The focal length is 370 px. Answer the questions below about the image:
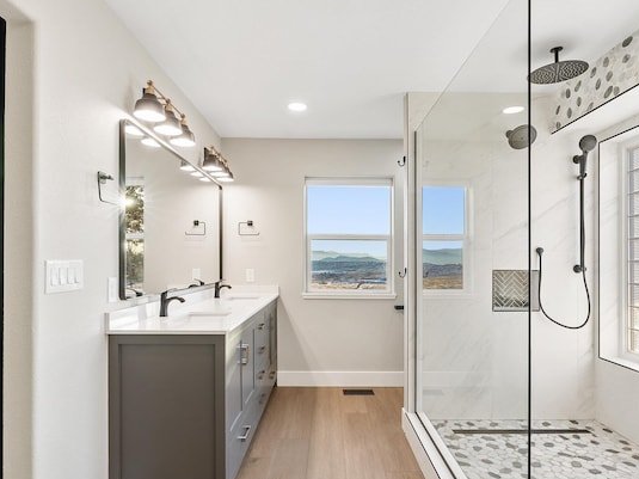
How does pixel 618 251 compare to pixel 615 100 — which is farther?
pixel 618 251

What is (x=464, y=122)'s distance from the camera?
6.36ft

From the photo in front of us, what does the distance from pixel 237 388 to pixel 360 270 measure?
210cm

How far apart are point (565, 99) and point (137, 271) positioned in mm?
2641

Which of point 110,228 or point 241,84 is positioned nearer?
point 110,228

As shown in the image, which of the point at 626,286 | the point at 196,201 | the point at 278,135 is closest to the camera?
the point at 626,286

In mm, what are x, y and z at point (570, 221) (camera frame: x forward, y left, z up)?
(2675, -1821, 126)

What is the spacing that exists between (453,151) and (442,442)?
1654 mm

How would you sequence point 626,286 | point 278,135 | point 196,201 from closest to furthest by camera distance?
1. point 626,286
2. point 196,201
3. point 278,135

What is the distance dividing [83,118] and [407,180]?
2065 millimetres

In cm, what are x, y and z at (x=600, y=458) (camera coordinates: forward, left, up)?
(211, -166, -130)

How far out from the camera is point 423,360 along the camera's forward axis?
2.53 metres

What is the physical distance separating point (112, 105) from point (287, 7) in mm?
987

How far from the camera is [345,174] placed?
386 cm

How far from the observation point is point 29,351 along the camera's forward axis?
1.34 meters

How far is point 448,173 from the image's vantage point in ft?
6.99

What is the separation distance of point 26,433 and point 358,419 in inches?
86.7

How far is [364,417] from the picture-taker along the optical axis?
294 centimetres

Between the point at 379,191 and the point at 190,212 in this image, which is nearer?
the point at 190,212

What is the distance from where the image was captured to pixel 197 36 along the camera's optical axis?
2.12 metres

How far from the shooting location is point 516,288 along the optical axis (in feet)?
4.94

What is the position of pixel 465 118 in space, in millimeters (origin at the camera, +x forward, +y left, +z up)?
(1925, -747, 613)

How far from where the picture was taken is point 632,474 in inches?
75.8
